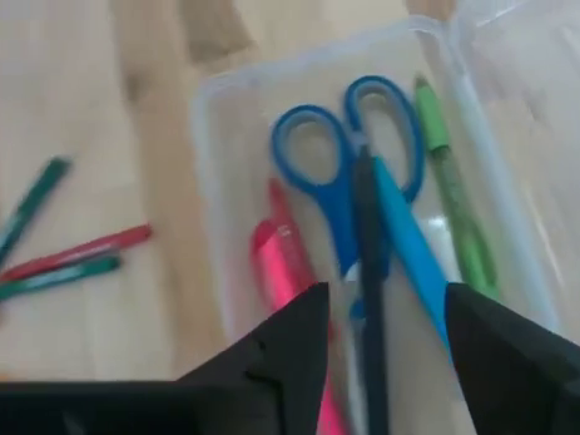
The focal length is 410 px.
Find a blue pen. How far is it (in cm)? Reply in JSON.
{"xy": [405, 252], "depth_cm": 18.3}
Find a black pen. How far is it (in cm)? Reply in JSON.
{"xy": [367, 252], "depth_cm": 19.0}
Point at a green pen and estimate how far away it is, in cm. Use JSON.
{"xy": [455, 188], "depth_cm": 20.0}
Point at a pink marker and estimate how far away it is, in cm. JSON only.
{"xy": [279, 256], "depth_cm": 19.6}
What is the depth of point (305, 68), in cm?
23.1
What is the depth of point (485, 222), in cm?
19.8
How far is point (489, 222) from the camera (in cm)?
19.8
